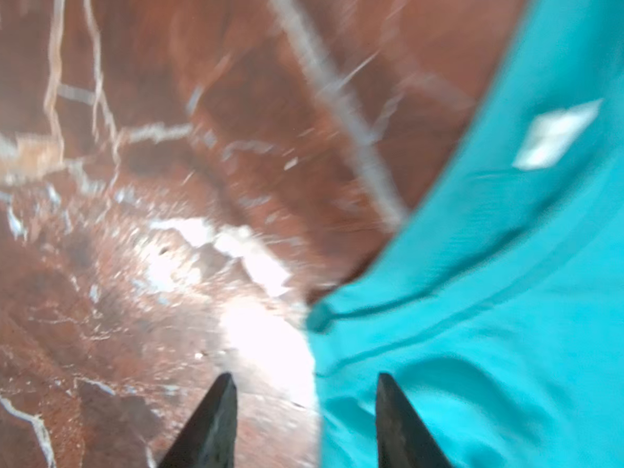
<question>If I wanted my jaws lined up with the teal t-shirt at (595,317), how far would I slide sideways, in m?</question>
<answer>Right: 0.113 metres</answer>
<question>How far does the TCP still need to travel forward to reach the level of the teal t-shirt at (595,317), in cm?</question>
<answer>3.9 centimetres</answer>
